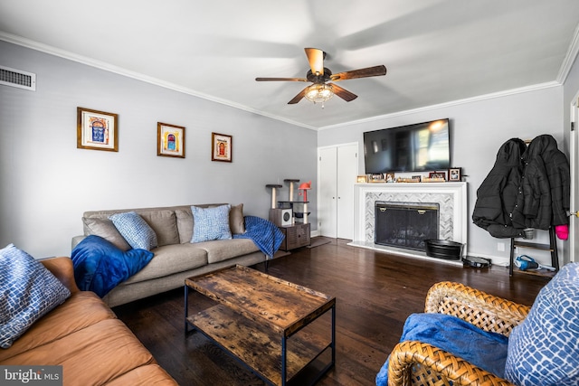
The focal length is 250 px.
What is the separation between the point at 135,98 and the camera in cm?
315

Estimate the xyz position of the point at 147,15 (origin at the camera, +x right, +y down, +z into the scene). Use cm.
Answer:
(-118, -147, 207)

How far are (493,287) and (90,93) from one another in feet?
16.5

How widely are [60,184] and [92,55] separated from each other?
56.0 inches

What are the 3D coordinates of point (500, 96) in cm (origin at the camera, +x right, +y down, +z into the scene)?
(310, -142, 368)

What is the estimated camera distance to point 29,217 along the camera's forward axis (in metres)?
2.46

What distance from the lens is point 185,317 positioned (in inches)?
78.0

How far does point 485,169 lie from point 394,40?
2684 mm

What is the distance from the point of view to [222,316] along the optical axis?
2.09 meters

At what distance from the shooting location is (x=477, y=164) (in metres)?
3.88

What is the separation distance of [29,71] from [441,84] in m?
4.72

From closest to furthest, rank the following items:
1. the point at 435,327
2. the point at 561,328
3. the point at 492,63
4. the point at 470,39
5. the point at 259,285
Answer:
the point at 561,328, the point at 435,327, the point at 259,285, the point at 470,39, the point at 492,63

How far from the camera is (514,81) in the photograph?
10.8 ft

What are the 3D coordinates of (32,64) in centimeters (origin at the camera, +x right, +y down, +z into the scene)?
(-255, -127, 248)

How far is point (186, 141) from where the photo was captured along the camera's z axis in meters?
3.64

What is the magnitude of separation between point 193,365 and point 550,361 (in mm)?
1745

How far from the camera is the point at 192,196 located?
3.70 m

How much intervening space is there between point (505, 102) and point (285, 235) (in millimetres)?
3859

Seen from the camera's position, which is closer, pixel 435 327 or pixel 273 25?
pixel 435 327

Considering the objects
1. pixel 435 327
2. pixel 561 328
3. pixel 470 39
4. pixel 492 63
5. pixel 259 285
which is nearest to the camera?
pixel 561 328

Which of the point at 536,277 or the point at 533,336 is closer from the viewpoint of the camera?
the point at 533,336

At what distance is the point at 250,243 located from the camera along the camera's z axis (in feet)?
10.9
